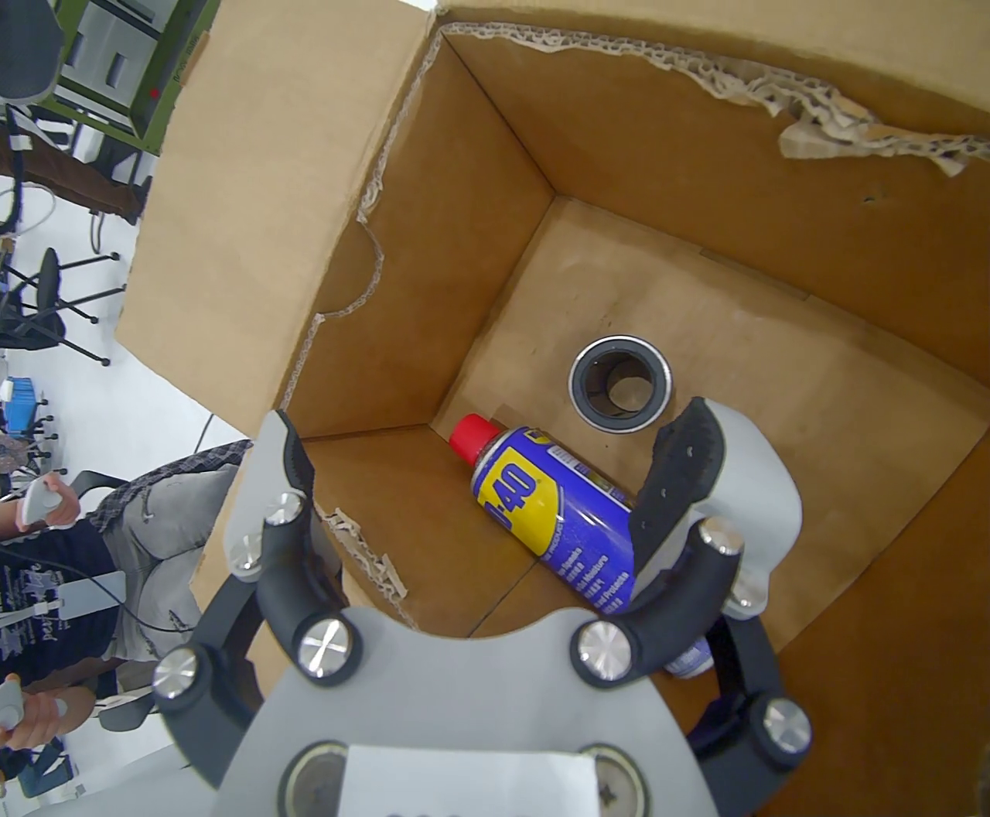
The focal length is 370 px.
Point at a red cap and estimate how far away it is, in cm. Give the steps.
Pixel: (469, 438)
Opposite edges: (458, 454), (485, 419)
Span in the image = √((485 − 458)² + (454 − 419)²) = 44 px
Real span ≈ 3.1 cm
Depth = focal length × real span / span in the image = 370 × 3.1 / 44 = 26.1 cm
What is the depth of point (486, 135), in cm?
19.6
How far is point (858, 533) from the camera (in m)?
0.185
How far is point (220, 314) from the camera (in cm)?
19.5
